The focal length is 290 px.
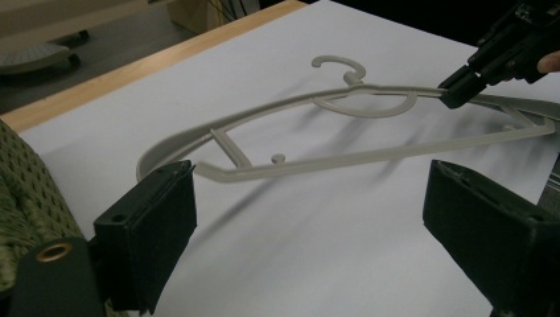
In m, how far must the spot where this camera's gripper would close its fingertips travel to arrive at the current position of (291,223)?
0.167

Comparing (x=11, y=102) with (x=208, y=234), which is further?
(x=11, y=102)

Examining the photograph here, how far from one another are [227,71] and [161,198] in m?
0.402

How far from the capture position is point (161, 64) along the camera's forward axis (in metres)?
0.496

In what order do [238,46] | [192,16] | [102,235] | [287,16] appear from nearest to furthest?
1. [102,235]
2. [238,46]
3. [287,16]
4. [192,16]

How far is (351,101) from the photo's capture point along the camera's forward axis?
395 mm

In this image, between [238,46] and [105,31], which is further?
[105,31]

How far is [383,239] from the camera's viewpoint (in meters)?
0.259

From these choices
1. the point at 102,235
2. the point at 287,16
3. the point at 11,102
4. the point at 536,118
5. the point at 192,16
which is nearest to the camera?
the point at 102,235

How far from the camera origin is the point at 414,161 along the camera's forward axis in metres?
0.320

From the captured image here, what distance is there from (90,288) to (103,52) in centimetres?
205.9

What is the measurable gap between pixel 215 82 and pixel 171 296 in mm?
300

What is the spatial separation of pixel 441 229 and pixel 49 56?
1953mm

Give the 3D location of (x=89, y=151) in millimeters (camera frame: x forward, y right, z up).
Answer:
(336, -226, 9)

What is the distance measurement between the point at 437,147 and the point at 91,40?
2.162m

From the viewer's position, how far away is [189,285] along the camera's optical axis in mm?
234

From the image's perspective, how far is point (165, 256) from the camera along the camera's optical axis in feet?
0.255

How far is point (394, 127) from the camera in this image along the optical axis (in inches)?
14.14

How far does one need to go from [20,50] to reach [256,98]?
1.797m

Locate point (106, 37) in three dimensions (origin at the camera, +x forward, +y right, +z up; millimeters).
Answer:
(1835, -1124, 781)

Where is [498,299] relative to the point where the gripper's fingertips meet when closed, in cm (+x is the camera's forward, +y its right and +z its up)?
(-4.5, 4.3, -2.7)

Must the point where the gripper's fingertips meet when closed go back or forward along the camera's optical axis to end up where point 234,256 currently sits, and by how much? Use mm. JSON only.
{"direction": "forward", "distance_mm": 136}

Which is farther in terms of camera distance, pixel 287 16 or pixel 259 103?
pixel 287 16

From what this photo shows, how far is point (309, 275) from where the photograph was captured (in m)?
0.239

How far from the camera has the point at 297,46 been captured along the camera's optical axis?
49.8 cm

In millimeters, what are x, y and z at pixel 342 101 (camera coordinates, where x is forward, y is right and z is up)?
(395, 86, 79)

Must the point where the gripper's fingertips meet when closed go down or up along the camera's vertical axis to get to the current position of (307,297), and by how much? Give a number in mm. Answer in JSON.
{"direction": "down", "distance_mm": 103}
